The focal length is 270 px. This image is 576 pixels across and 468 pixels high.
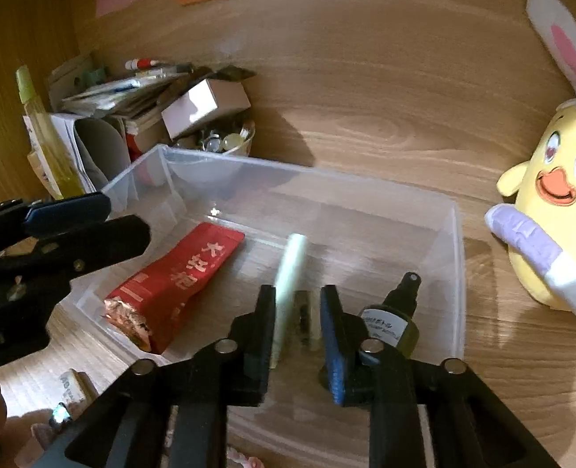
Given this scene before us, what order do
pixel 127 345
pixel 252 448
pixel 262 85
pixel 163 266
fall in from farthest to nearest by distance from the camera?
pixel 262 85
pixel 163 266
pixel 127 345
pixel 252 448

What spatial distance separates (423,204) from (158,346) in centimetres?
20.2

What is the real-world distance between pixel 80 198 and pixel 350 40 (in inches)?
10.18

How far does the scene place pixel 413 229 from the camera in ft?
0.597

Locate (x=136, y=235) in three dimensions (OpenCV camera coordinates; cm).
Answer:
(-6.7, 0.1, 10.7)

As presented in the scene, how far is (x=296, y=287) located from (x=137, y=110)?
0.236 m

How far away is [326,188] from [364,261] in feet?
0.236

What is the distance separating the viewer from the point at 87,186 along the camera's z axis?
0.258 m

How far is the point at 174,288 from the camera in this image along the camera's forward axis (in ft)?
0.620

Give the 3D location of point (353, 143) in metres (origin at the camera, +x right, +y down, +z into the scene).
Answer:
(0.073, -0.101, 0.287)

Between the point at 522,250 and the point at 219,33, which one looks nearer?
the point at 522,250

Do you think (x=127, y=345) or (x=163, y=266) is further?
(x=163, y=266)

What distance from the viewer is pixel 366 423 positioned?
13.2 cm

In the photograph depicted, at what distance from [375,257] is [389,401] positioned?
0.170 meters

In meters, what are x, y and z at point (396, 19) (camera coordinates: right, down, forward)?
(0.098, -0.195, 0.177)

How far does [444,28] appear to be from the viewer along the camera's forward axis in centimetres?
16.3

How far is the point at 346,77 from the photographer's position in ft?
0.781

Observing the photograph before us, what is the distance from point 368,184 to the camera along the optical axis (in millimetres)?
173

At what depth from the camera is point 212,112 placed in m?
0.242

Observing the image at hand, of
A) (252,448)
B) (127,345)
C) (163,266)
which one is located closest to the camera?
(252,448)

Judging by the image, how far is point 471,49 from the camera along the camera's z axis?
164 mm

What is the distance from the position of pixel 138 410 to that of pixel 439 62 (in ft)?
1.003

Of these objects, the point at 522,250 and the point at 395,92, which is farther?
the point at 395,92
